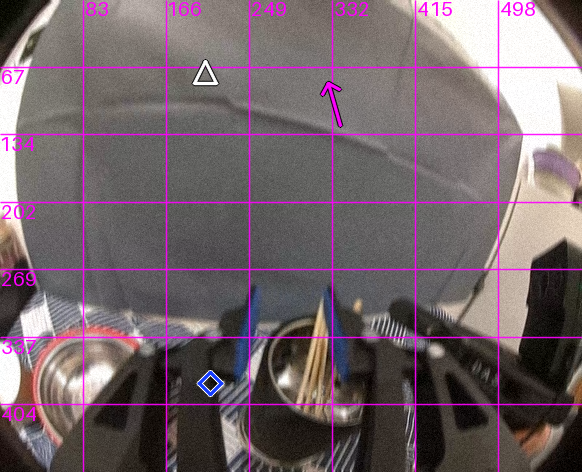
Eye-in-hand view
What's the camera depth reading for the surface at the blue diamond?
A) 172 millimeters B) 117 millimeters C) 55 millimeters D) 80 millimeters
C

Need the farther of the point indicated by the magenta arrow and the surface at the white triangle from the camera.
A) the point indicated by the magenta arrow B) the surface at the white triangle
A

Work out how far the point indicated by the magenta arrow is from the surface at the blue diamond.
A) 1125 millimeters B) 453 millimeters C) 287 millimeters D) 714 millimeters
C

